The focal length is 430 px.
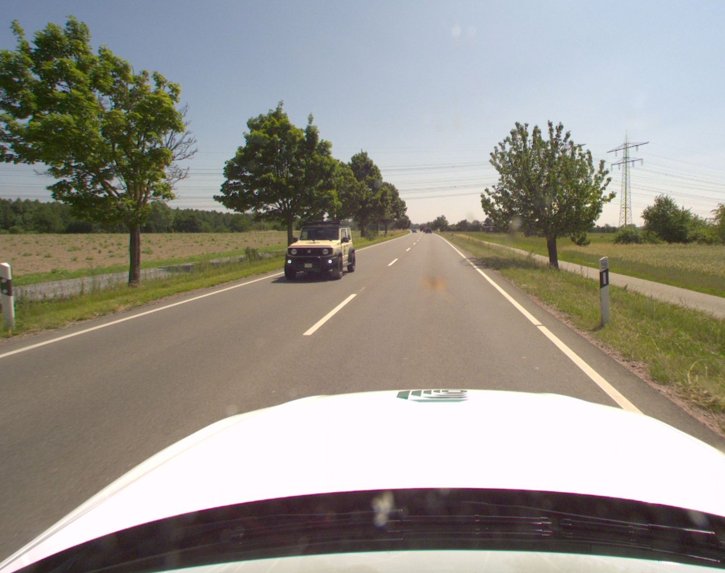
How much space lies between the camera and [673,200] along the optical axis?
4181 centimetres

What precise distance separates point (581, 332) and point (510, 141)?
1527 cm

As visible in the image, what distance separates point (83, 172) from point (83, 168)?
1.10 m

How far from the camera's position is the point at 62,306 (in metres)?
10.2

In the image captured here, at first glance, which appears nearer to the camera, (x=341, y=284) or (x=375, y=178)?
(x=341, y=284)

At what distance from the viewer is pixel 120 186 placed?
15.9 metres

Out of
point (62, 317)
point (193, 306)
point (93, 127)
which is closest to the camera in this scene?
point (62, 317)

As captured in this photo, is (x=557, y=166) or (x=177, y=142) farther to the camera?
(x=557, y=166)

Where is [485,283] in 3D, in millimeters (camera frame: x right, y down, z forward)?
(3391, -84, 11547)

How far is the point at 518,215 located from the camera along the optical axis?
737 inches

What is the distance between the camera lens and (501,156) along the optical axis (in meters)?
19.6

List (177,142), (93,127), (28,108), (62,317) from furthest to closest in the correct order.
(177,142), (93,127), (28,108), (62,317)

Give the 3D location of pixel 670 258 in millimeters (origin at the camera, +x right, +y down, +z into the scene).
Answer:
(19017, -1550, 24184)

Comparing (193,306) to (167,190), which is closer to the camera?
(193,306)

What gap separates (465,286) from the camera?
440 inches

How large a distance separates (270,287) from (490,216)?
42.7ft

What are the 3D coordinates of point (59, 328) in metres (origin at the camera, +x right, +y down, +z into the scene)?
(-4.71, 0.58, 7.81)

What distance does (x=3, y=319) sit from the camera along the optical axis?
30.0 feet

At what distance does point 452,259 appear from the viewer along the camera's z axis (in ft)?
65.5

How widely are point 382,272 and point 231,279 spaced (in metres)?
4.80

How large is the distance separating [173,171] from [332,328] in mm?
13131

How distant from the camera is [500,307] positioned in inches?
314

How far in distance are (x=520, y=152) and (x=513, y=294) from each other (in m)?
10.9
